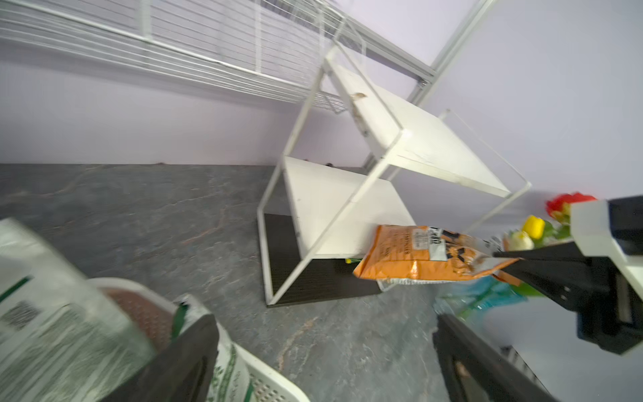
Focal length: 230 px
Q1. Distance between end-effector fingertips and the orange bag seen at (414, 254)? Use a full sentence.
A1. Measured from the fingertips, the orange bag is 22.7 cm away.

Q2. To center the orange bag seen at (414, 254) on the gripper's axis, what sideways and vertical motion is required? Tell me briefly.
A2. The gripper should go 11.5 cm right and 10.3 cm down.

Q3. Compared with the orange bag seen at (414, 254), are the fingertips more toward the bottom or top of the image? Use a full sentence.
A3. The fingertips are closer to the bottom edge than the orange bag seen at (414, 254).

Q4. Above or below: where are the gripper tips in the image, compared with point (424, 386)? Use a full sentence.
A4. The gripper tips appear above point (424, 386) in the image.

